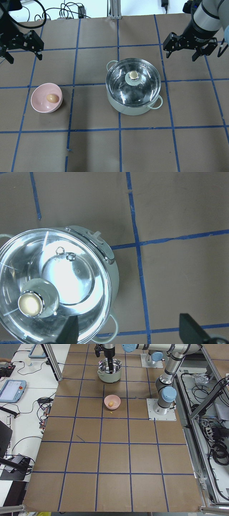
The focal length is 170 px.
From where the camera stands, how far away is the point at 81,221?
1.390 feet

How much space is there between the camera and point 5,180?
0.430 meters

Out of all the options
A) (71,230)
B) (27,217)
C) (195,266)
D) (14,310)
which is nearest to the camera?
(71,230)

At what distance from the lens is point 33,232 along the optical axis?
0.302 meters

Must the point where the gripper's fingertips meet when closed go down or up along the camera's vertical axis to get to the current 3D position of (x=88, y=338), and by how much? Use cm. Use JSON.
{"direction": "down", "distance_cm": 9.5}

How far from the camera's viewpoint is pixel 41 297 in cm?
25.6

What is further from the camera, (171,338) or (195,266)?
(171,338)

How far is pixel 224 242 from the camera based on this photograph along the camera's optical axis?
0.395 m

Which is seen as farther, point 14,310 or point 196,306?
point 196,306

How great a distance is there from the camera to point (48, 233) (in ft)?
1.000

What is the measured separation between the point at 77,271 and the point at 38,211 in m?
0.189

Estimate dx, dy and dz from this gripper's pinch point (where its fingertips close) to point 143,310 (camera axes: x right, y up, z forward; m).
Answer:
(0.062, -0.081, 0.277)

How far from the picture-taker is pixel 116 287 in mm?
344

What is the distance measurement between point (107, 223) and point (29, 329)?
293 millimetres

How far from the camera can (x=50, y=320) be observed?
1.200 ft

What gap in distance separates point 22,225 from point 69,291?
8.57 inches

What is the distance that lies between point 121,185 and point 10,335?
0.524m

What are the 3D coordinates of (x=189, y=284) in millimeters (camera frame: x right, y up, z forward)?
(185, -67, 416)

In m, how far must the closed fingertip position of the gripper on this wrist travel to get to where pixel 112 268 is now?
0.179

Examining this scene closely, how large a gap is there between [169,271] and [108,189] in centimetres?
25.3

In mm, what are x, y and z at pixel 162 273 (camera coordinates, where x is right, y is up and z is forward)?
(120, -37, 419)

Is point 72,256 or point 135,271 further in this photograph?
point 135,271

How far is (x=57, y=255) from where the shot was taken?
38.5 centimetres

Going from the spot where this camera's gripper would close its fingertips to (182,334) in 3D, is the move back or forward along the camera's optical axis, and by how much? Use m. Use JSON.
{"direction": "back", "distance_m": 0.020}

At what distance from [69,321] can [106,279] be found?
16.9cm

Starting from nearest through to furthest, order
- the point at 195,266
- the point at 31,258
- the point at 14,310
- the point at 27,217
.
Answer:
the point at 14,310, the point at 31,258, the point at 195,266, the point at 27,217

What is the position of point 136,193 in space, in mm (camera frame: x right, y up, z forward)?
(52, 156, 401)
